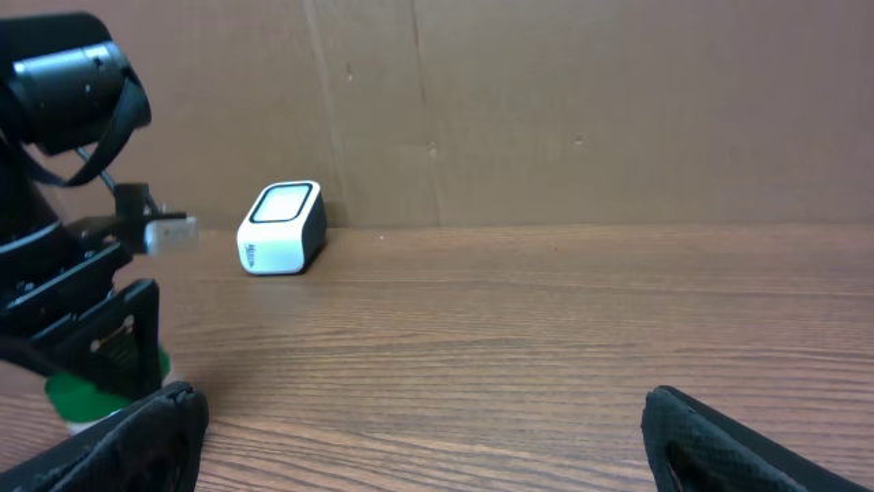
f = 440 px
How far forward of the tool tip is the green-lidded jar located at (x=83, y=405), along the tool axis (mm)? Approximately 128mm.
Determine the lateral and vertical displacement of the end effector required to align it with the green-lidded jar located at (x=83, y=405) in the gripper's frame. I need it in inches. The gripper should go 8.3in left and 5.0in down.
